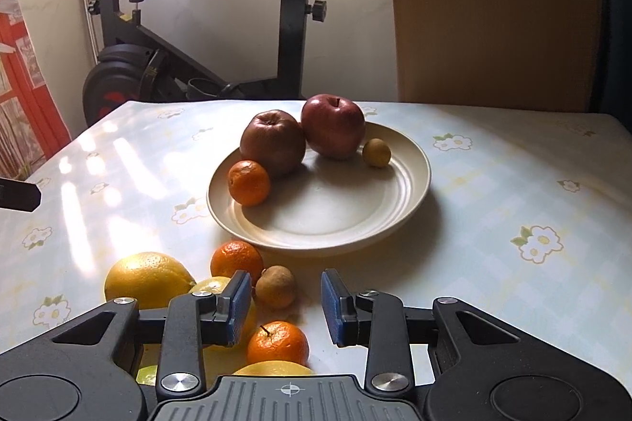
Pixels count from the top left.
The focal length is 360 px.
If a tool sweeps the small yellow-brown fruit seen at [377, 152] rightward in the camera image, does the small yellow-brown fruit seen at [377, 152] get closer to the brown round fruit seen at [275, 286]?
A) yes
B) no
B
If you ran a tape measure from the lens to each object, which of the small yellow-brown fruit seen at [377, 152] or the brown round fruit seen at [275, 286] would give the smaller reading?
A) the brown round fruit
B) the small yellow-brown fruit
A
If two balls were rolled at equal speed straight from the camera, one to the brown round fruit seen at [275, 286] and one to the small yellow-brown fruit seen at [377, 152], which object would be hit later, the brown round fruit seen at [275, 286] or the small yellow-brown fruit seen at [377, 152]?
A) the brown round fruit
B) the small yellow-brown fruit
B
